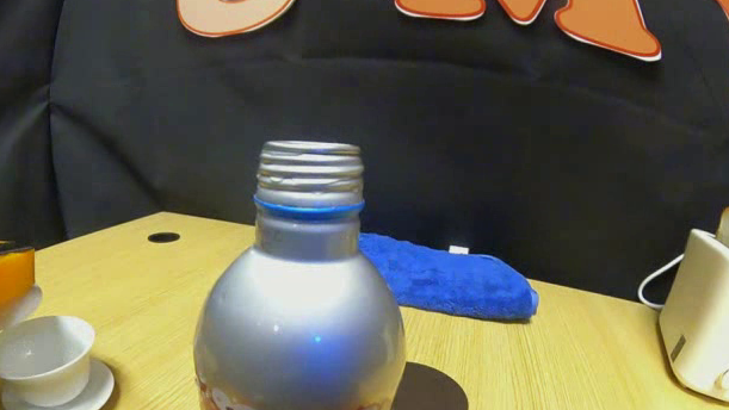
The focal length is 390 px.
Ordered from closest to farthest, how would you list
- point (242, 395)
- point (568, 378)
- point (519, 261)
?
point (242, 395)
point (568, 378)
point (519, 261)

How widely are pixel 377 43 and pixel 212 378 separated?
56.0 cm

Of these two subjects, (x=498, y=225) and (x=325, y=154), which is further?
(x=498, y=225)

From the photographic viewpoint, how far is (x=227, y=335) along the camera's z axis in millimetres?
83

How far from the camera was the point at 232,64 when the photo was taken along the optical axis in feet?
1.887

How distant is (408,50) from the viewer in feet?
1.753

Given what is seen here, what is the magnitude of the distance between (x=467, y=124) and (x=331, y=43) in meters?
0.229

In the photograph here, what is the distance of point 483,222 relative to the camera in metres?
0.575

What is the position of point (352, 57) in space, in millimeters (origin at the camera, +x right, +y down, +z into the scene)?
(-5, -249, 547)

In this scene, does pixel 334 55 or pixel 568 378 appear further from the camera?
pixel 334 55

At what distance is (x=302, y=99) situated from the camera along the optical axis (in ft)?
1.880

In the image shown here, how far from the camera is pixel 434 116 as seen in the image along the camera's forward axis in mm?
557

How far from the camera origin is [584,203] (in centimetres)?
51.9

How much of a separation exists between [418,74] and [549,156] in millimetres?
221

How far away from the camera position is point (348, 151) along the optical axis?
0.094 meters

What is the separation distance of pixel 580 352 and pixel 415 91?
430mm

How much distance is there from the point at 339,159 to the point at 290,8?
1.812 ft

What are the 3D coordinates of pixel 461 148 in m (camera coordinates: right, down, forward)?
(0.141, -0.098, 0.561)

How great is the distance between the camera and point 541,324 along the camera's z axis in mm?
403

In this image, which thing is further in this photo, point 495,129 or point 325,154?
point 495,129

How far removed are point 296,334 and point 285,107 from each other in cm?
54.7

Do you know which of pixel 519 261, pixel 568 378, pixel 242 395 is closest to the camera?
pixel 242 395

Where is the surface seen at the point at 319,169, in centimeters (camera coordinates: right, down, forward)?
(-1.0, -0.9, 8.9)
